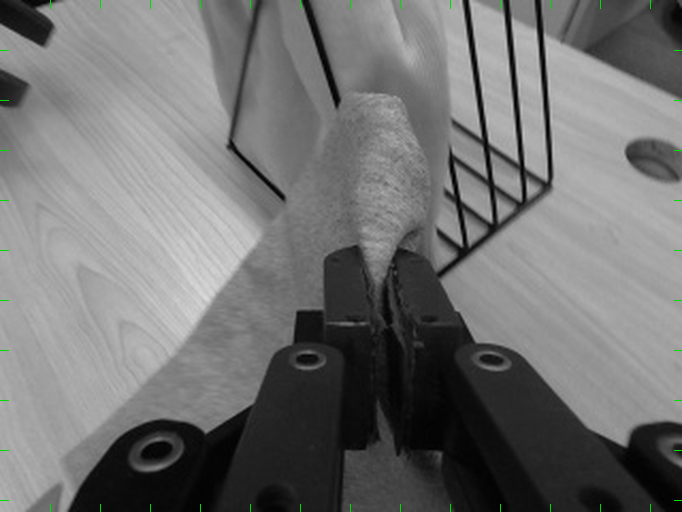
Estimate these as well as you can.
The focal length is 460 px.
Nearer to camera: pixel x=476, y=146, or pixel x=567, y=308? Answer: pixel x=567, y=308
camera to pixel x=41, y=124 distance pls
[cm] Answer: 38.2cm
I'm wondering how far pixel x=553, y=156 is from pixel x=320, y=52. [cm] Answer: 21.0cm
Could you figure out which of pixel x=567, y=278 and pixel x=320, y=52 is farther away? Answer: pixel x=567, y=278
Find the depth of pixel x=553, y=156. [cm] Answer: 33.6cm
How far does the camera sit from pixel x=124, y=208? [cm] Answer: 33.0cm
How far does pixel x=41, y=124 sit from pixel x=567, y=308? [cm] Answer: 42.7cm
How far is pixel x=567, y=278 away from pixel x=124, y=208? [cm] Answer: 30.7cm
